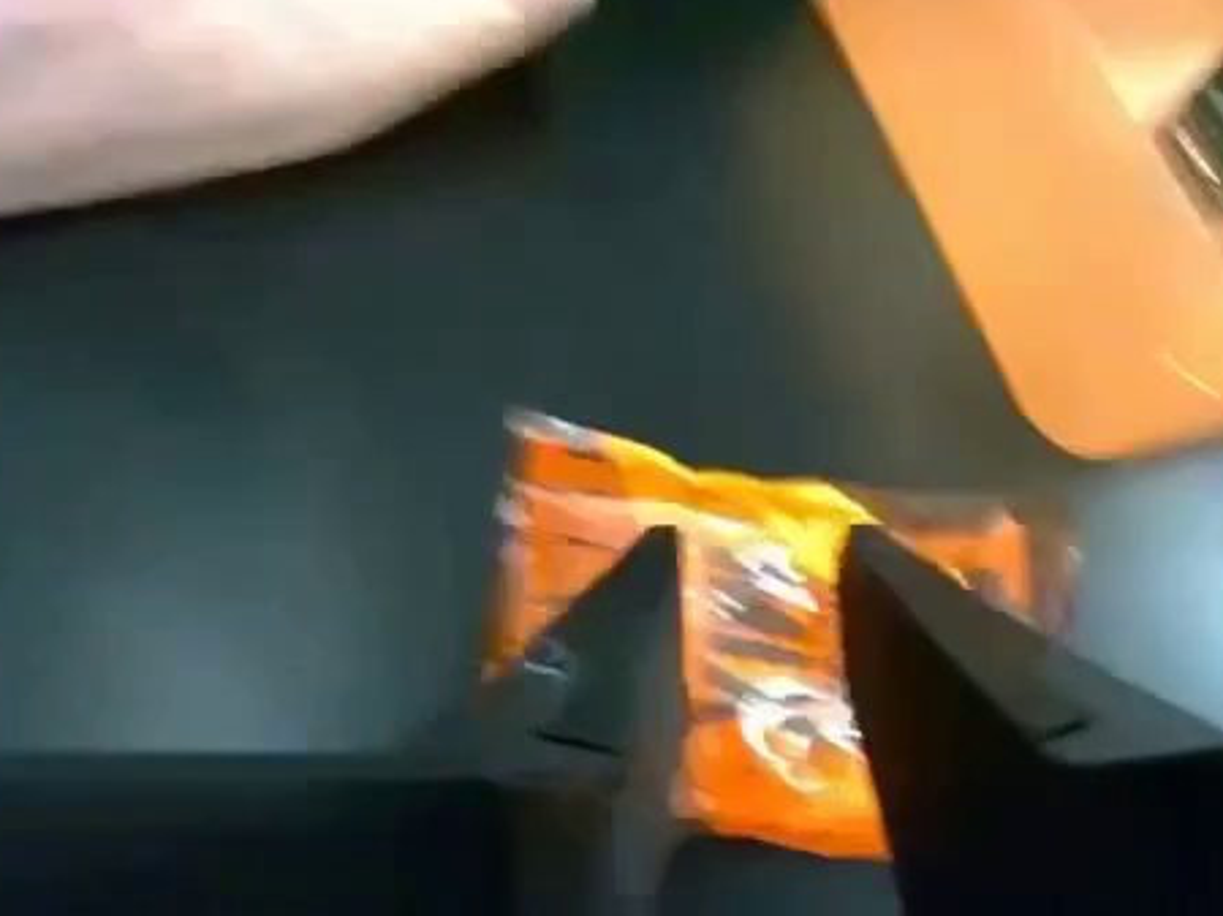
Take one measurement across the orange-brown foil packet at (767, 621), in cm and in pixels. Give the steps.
True size ≈ 6.2 cm
Endpoints: (728, 837), (794, 481)
Apparent size = √((794 − 728)² + (837 − 481)²) = 362 px
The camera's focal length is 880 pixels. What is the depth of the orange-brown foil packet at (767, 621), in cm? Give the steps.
Depth = focal length × true size ÷ apparent size = 880 × 6.2 ÷ 362 = 15.1 cm
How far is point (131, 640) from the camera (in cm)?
14.1
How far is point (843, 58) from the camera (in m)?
0.255
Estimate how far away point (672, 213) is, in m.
0.211
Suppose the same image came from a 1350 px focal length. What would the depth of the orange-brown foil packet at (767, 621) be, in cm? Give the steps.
Depth = focal length × true size ÷ apparent size = 1350 × 6.2 ÷ 362 = 23.1 cm
